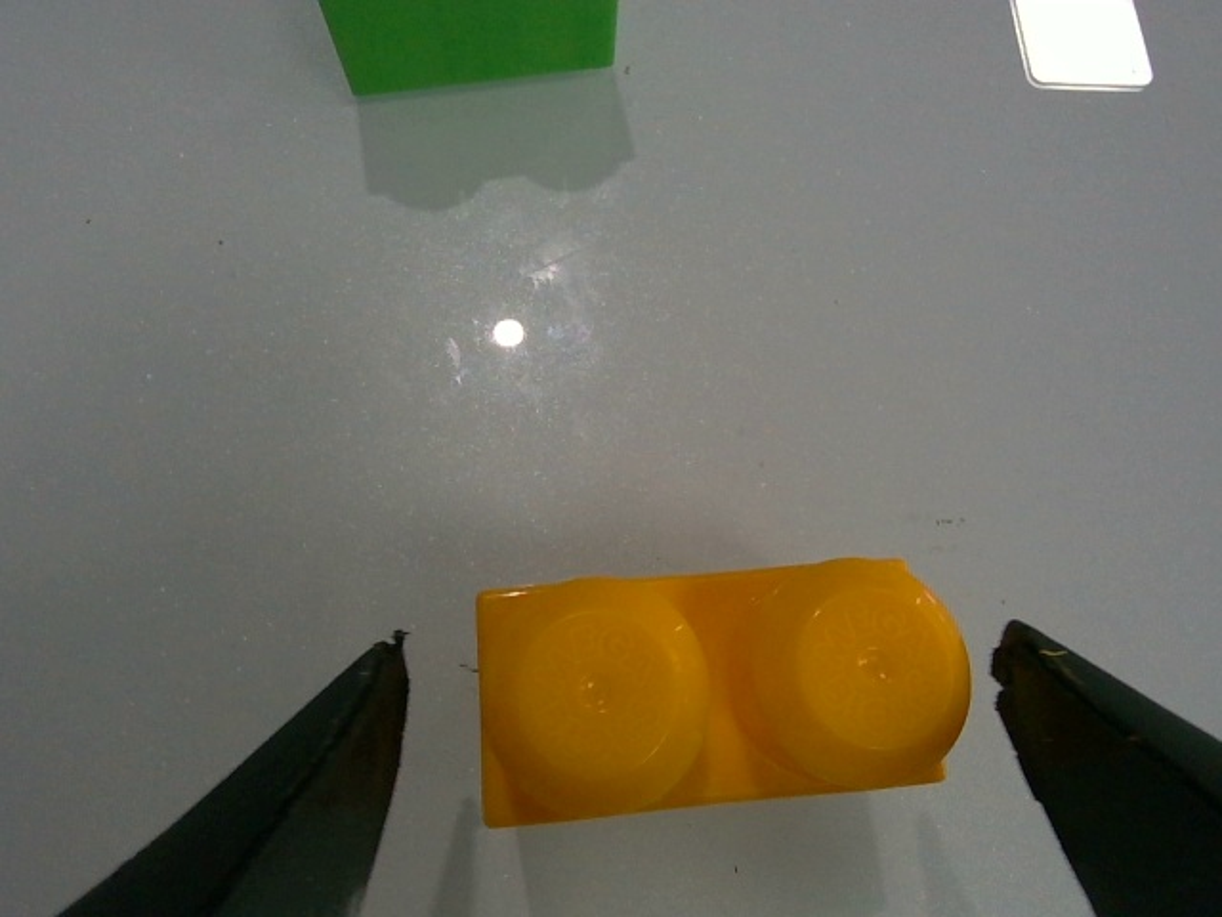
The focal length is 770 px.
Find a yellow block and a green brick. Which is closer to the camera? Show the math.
Yellow block: pixel (638, 696), depth ≈ 8.6 cm
Green brick: pixel (396, 46), depth ≈ 16.7 cm
Compare the depths: 8.6 < 16.7
Closer: yellow block
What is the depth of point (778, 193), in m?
0.180
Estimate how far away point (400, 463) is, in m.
0.154
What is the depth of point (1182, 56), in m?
0.202
